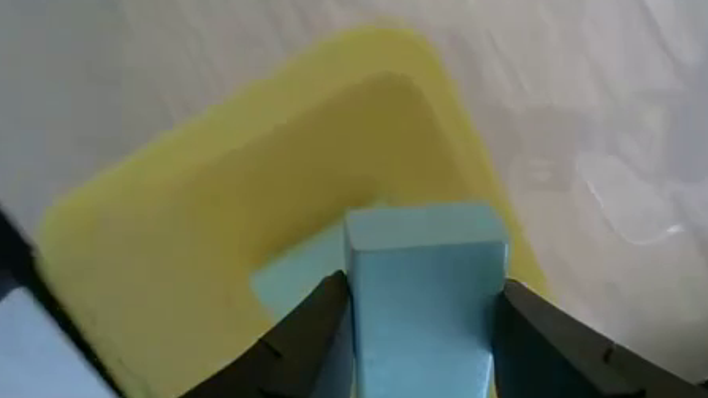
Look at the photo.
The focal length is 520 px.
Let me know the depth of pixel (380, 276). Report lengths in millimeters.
about 90 millimeters
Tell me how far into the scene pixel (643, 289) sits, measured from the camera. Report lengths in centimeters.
about 19.8 centimeters
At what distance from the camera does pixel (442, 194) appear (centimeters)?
about 19.9 centimeters
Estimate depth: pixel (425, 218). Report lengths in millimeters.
about 95 millimeters
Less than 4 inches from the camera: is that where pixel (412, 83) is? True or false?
false
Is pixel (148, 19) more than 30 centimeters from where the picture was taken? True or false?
false
